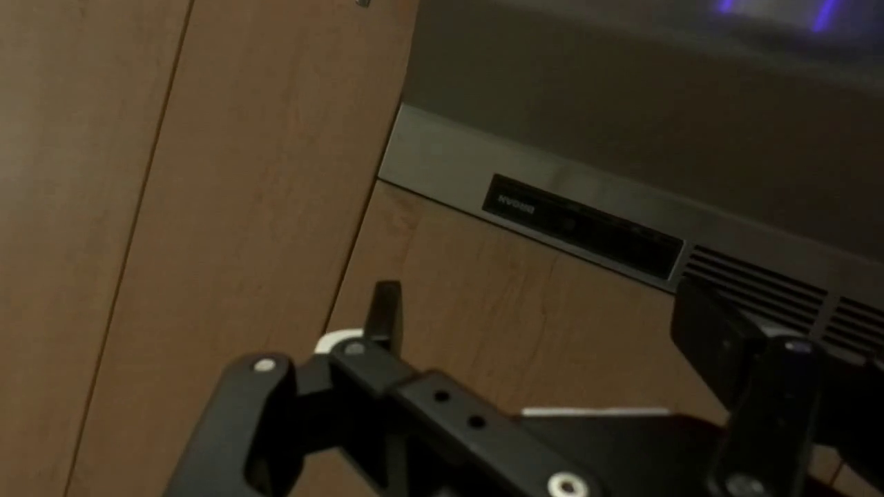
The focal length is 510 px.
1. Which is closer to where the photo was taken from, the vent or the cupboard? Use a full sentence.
Of the vent and the cupboard, the lower depth value goes to the vent.
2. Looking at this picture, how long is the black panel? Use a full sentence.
At its longest, the black panel measures roughly 14 centimeters.
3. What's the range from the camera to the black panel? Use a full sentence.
The range from the camera to the black panel is 37 centimeters.
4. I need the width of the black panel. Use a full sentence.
Width-wise, the black panel comes in at 3 centimeters.
